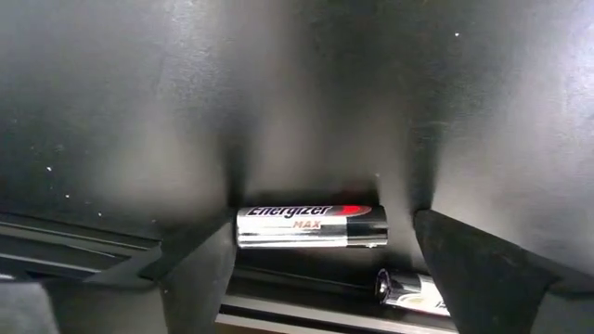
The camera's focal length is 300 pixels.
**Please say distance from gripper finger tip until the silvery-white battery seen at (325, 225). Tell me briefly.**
From the end effector fingertips to the silvery-white battery seen at (325, 225) it is 0.9 cm.

